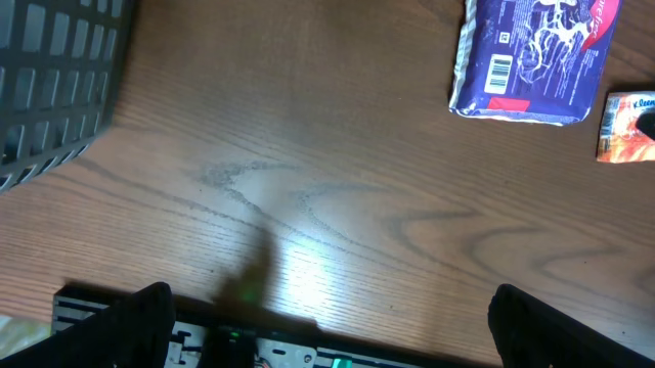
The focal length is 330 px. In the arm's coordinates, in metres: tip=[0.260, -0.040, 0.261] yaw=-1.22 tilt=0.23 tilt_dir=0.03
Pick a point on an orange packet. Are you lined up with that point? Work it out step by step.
Orange packet: at (626, 146)
Going straight down, the gripper lands at: (309, 156)
Gap right in the picture ≈ 0.351 m
Gap up in the picture ≈ 0.014 m
Picture right, in the arm's axes = (cos(yaw), sin(yaw)) = (cos(-1.22), sin(-1.22)) = (0.344, -0.939)
Picture up, in the arm's axes = (-sin(yaw), cos(yaw)) = (0.939, 0.344)
Move = gap right · picture right + gap up · picture up = 0.351 · (0.344, -0.939) + 0.014 · (0.939, 0.344) = (0.134, -0.325) m
New position = tip + move = (0.260, -0.040) + (0.134, -0.325) = (0.394, -0.365) m
Distance to move = √(0.134² + (-0.325)²) = 0.352 m
Lined up (within 0.02 m)? 0.352 ≥ 0.02, so no
